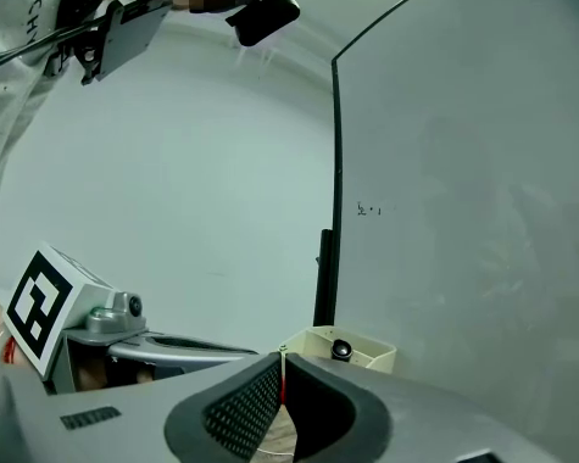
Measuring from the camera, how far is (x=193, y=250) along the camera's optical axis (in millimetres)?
1046

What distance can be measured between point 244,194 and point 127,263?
0.88 metres

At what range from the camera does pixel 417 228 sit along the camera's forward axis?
0.22 metres

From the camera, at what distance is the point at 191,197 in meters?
1.09

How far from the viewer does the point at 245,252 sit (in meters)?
1.22

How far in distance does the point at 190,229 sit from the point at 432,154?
116.7 cm

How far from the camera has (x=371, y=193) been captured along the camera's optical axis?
0.30 meters

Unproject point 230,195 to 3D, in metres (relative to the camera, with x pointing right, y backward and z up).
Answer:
(-0.395, -1.226, 0.251)

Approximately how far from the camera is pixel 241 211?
4.098 feet

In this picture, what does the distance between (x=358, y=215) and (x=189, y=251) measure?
3.401 ft

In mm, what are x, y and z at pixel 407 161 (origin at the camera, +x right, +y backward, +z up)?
(181, -256, 112)

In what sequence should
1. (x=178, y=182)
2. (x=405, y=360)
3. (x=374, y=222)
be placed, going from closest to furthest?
(x=405, y=360), (x=374, y=222), (x=178, y=182)

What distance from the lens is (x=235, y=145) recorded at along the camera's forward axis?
4.282 ft

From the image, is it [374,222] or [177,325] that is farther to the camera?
[177,325]

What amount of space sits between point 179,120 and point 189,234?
85.4 cm

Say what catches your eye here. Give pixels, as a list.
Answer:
- cream box (361, 349)

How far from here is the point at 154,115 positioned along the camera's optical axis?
1049 mm

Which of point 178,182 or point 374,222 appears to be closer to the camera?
point 374,222
